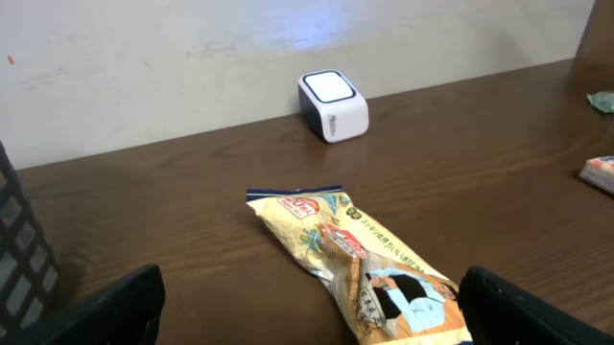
To line the gripper up with the packet near (395, 296), it should move 5.7cm to the right and 9.0cm down.
In the gripper's forward direction, the gap from the tips to the packet near (395, 296) measures 7.6cm.
